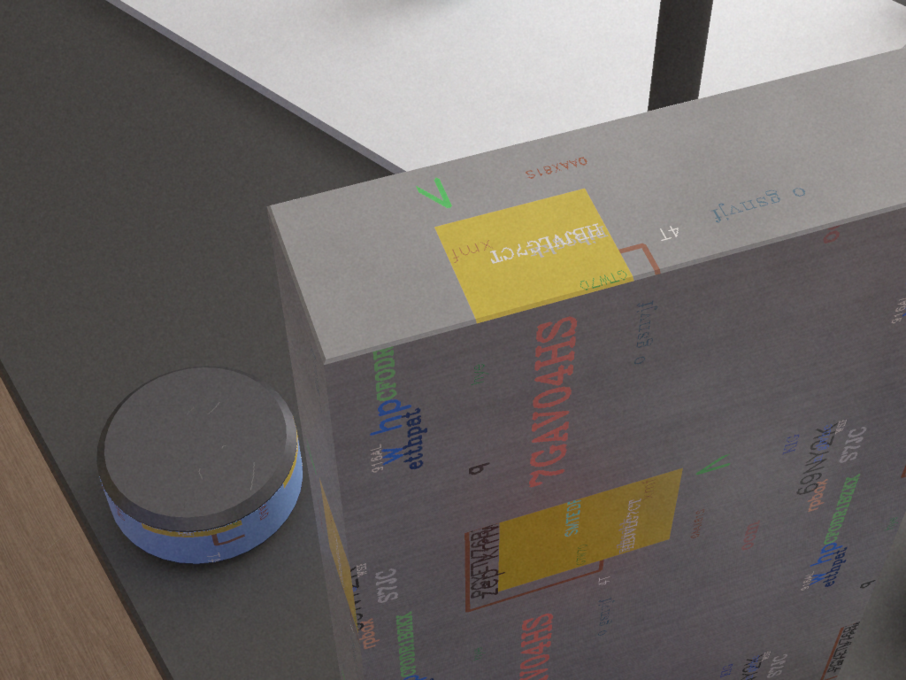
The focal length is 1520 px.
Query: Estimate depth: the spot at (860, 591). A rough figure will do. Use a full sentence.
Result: From the lens, the spot at (860, 591) is about 21 in away.
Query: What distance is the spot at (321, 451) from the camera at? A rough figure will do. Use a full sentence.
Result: The spot at (321, 451) sits 16 in from the camera.
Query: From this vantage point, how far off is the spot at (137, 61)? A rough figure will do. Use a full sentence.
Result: The distance between the lens and the spot at (137, 61) is 33 in.
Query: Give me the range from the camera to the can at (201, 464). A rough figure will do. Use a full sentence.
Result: The camera is separated from the can at (201, 464) by 25 in.
